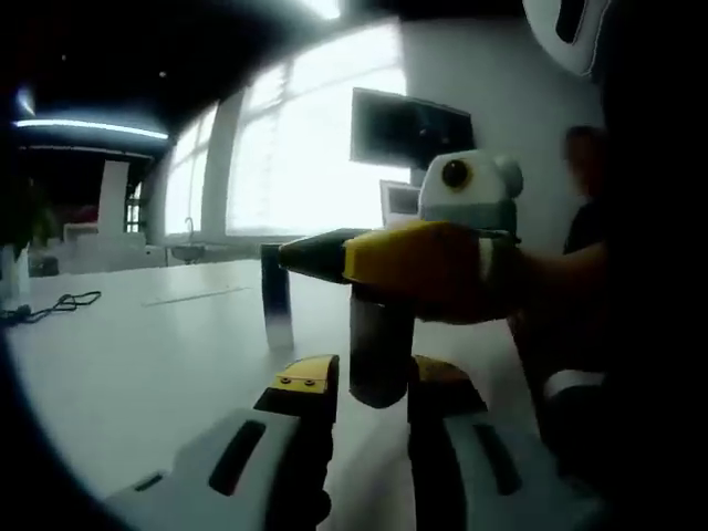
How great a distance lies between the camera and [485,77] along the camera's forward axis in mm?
908

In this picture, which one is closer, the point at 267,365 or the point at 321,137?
the point at 267,365

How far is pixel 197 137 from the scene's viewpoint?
2259 millimetres

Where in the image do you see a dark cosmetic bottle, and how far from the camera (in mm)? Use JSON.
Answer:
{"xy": [376, 360], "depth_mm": 91}

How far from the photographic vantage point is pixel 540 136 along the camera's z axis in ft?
2.679

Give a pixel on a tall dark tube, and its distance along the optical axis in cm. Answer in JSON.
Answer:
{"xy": [277, 297], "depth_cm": 25.0}

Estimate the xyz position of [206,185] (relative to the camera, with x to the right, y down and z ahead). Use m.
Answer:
(-1.757, -0.830, 2.126)

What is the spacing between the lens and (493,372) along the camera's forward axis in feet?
0.672

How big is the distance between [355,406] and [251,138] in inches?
87.71

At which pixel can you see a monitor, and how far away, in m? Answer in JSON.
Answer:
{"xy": [412, 131], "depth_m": 0.908}

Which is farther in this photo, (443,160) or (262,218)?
(262,218)

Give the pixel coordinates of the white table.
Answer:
(133, 376)

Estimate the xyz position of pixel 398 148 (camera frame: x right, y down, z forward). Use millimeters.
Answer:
(155, -469, 916)

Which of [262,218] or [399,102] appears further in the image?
[262,218]

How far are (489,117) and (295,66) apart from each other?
66.68 inches

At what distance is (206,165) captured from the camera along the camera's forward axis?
213.1 cm

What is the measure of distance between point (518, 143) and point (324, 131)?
1209 mm

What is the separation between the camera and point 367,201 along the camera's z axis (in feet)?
4.341

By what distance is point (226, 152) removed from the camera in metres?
1.933

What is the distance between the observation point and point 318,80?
1.424 meters

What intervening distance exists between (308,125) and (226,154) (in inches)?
43.15
